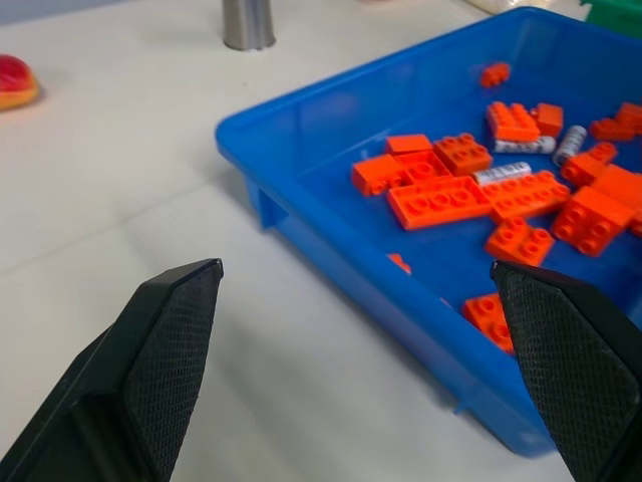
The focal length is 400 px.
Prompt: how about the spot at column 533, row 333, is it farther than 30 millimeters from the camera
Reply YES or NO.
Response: YES

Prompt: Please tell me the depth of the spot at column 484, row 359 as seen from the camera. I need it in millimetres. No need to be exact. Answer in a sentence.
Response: The z-distance from the camera to the spot at column 484, row 359 is 132 millimeters.

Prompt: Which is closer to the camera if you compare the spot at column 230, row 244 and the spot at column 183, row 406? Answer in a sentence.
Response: Looking at the spot at column 230, row 244 and the spot at column 183, row 406, the camera sits closer to the spot at column 183, row 406.

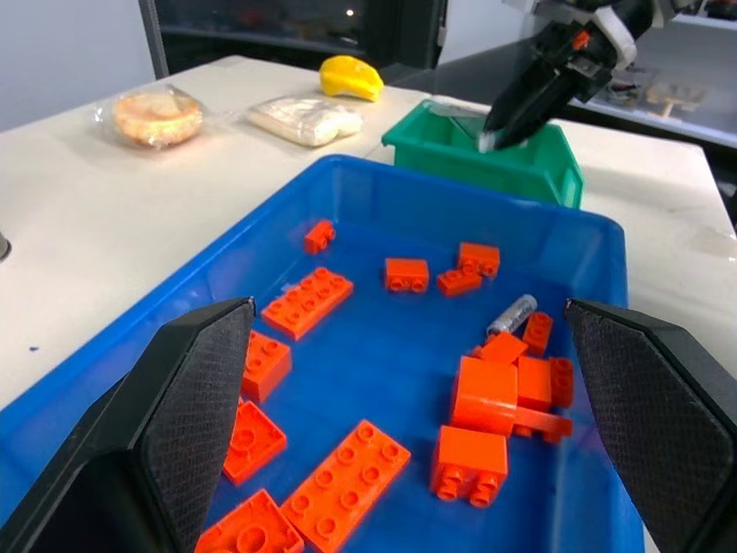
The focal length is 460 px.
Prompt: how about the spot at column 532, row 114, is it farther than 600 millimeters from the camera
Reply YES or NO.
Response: NO

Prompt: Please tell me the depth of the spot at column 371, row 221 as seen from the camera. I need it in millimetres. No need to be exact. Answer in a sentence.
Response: The z-distance from the camera to the spot at column 371, row 221 is 379 millimeters.

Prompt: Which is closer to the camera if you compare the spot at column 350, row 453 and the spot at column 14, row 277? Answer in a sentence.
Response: Looking at the spot at column 350, row 453 and the spot at column 14, row 277, the camera sits closer to the spot at column 350, row 453.

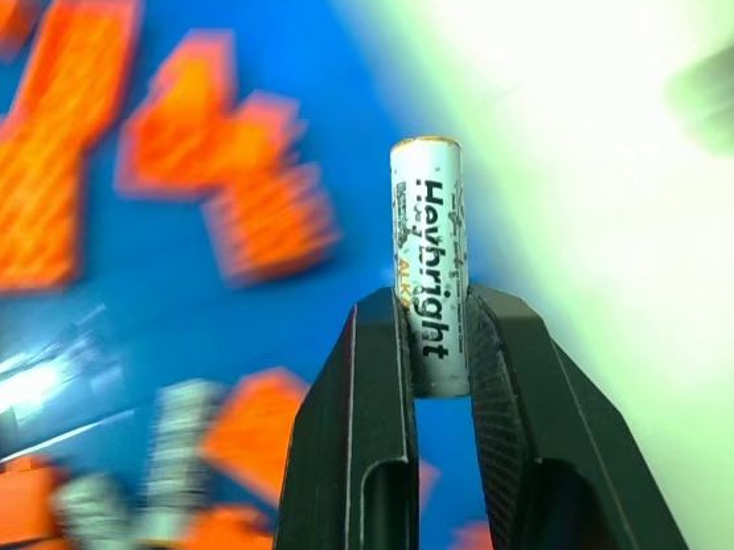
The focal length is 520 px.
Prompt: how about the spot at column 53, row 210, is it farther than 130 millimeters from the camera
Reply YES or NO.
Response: YES

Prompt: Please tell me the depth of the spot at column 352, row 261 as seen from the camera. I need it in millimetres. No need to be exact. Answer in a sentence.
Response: The z-distance from the camera to the spot at column 352, row 261 is 177 millimeters.

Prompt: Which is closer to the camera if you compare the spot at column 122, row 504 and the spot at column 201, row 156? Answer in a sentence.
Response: Looking at the spot at column 122, row 504 and the spot at column 201, row 156, the camera sits closer to the spot at column 122, row 504.

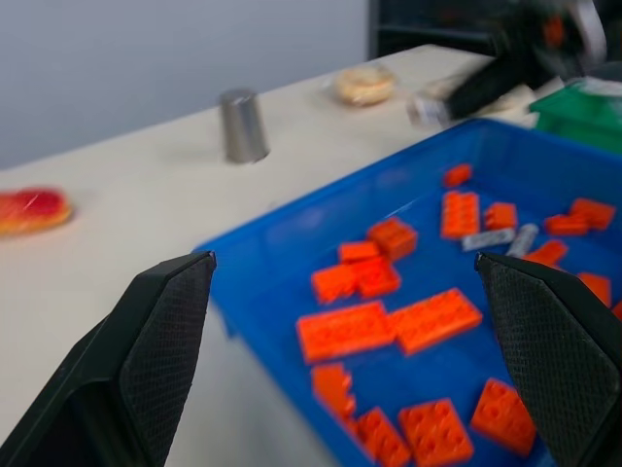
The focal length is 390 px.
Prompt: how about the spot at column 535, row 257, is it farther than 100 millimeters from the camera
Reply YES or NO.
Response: YES

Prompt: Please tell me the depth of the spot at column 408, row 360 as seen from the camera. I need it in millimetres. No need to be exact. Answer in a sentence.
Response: The z-distance from the camera to the spot at column 408, row 360 is 246 millimeters.

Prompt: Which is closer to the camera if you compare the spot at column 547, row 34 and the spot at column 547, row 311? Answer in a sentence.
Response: Looking at the spot at column 547, row 34 and the spot at column 547, row 311, the camera sits closer to the spot at column 547, row 311.

